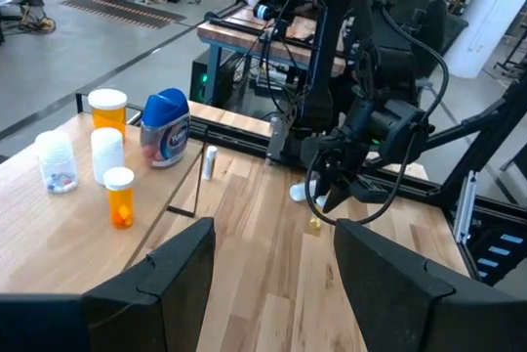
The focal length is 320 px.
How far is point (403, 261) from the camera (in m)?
0.074
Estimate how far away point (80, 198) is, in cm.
34.4
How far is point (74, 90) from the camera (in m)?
2.609
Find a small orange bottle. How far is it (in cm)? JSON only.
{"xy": [118, 176], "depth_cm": 29.5}
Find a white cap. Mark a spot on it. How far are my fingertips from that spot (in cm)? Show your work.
Where the fingertips would meet: at (281, 234), depth ≈ 11.0 cm
White cap: at (105, 99), depth ≈ 40.2 cm
Ahead = object depth − fingertip depth = 40.2 − 11.0 = 29.2 cm
Right of the fingertips ≈ -19.6 cm
Down from the fingertips ≈ -12.0 cm
Straight-line distance = √(ahead² + right² + down²) = √(29.2² + (-19.6)² + (-12.0)²) = 37.2 cm
